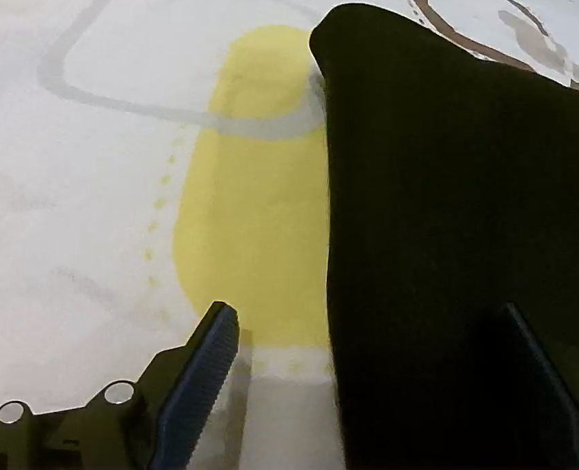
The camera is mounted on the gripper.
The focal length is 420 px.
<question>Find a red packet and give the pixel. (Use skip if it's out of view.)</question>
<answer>skip</answer>
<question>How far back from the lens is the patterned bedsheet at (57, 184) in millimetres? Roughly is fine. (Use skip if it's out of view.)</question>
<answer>Its depth is about 155 mm.</answer>
